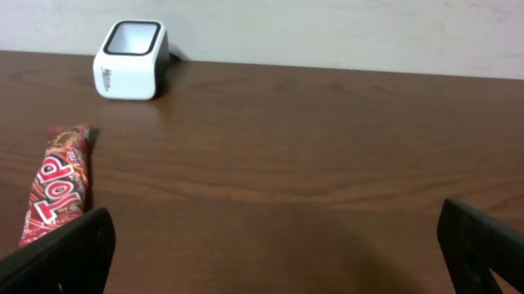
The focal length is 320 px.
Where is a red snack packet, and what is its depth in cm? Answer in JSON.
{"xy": [61, 183], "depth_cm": 30.3}
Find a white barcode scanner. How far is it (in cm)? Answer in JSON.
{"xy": [131, 57], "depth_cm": 45.7}
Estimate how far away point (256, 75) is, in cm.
56.8
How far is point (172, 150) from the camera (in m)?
0.380
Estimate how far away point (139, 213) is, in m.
0.300
